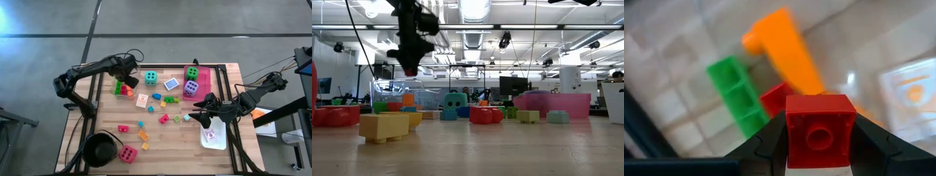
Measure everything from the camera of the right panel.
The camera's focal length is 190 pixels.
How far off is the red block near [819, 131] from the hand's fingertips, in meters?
approx 0.024 meters
